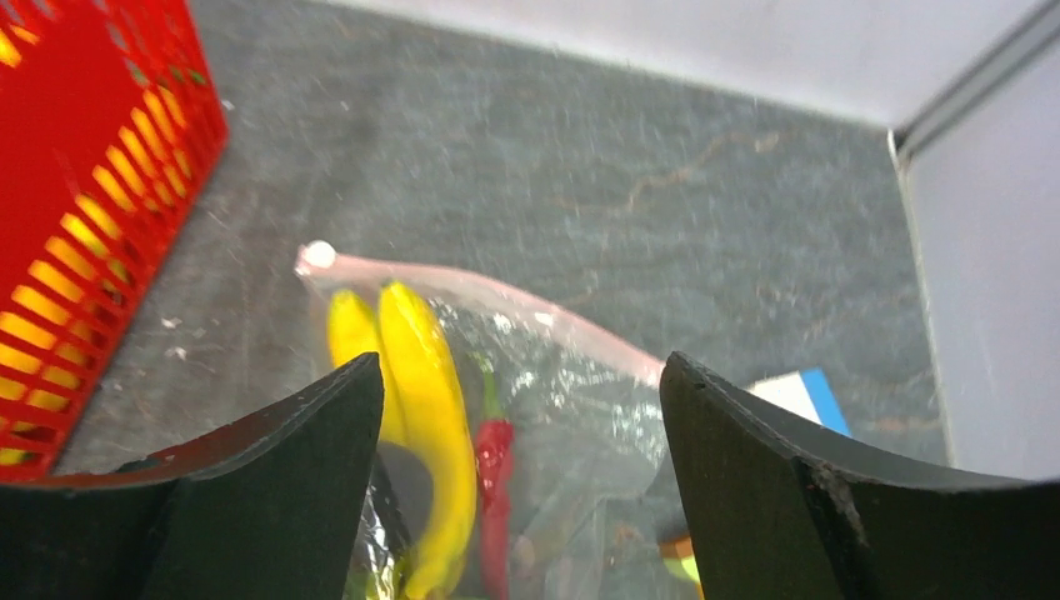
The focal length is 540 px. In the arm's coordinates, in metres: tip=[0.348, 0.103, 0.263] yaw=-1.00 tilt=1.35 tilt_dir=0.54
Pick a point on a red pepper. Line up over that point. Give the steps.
Red pepper: at (495, 436)
Spot straight below the gripper: (480, 470)
Offset right in the image ≈ 0.010 m
Offset up in the image ≈ 0.027 m
Image right, in the arm's axes = (cos(yaw), sin(yaw)) = (cos(-1.00), sin(-1.00)) = (0.540, -0.841)
Image up, in the arm's axes = (-sin(yaw), cos(yaw)) = (0.841, 0.540)
Move = offset right × image right + offset up × image up = 0.010 × (0.540, -0.841) + 0.027 × (0.841, 0.540) = (0.028, 0.006) m
Goal = tip + move = (0.348, 0.103) + (0.028, 0.006) = (0.376, 0.109) m
Length of the move = √(0.028² + 0.006²) = 0.029 m
Lined up to begin with (within 0.02 m)? 0.029 ≥ 0.02, so no
